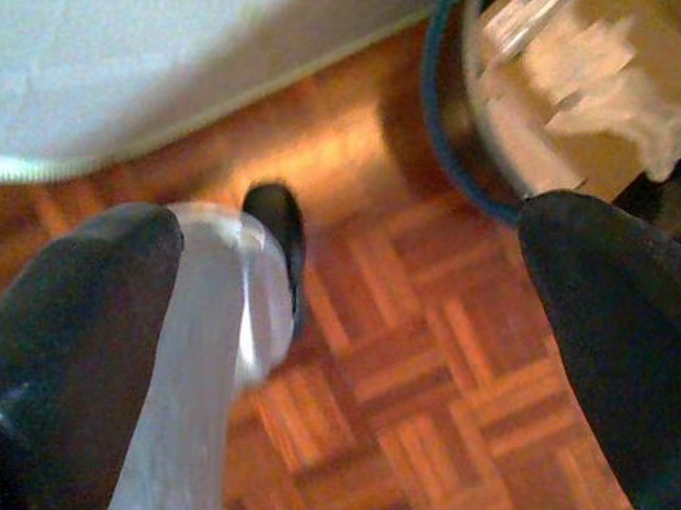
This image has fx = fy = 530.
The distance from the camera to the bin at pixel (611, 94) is 438 mm.
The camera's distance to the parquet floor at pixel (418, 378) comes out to 654 mm.
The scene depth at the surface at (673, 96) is 424 mm.
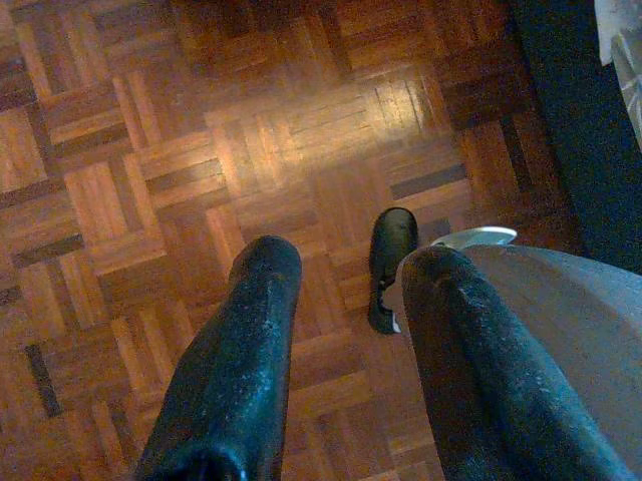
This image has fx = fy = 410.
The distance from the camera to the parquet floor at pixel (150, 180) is 636 mm.
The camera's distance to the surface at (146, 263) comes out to 636 mm.
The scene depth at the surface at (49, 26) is 642 mm.
